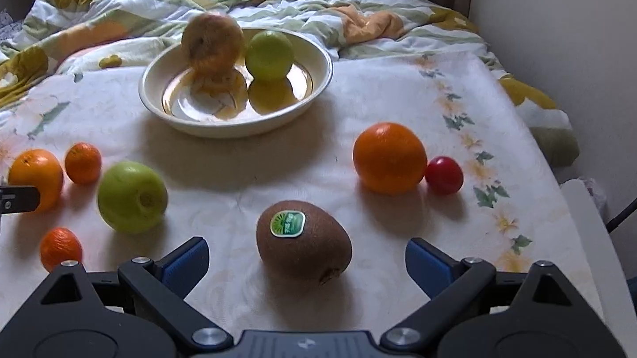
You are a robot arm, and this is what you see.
- Suppose the camera faces due south. Is the green apple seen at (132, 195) on the west or east side of the kiwi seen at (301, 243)?
A) east B) west
- A) east
- If the wrist rolled 180 degrees so the camera is upside down, would the green apple show up to the right or left of the kiwi?
A) left B) right
- B) right
